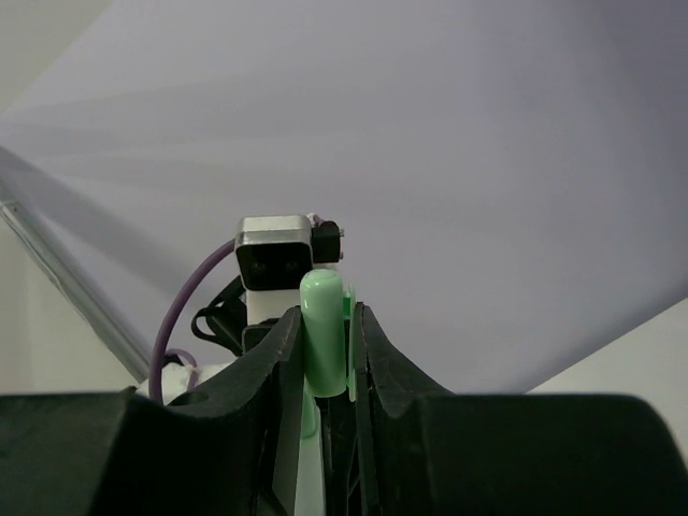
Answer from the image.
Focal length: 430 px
- How far is the point at [529, 39] from the point at [417, 343] in cm? Reply in plain English.
- Looks like 50.3 cm.
- How far is the point at [327, 369] from the point at [518, 54] in cm? Reply in plain English.
- Looks like 64.1 cm.
- How far is the point at [256, 389] from the point at [73, 113] in cm? Reply in plain English.
- Looks like 85.1 cm.
- please estimate depth for the point at [417, 343]
[cm] Reply in plain English.
- I'd say 73.8 cm.
- Work out how far the point at [73, 113] is from the camera's viewpoint. [cm] Reply in plain English.
- I'd say 73.5 cm.
